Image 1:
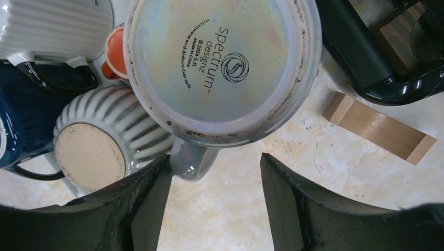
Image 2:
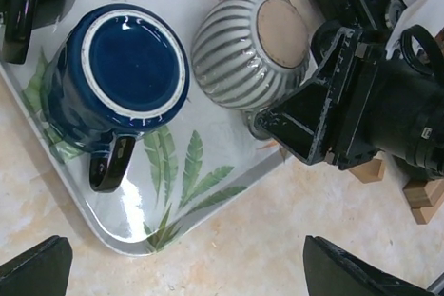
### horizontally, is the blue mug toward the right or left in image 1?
Left.

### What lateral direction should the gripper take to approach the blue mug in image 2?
Left.

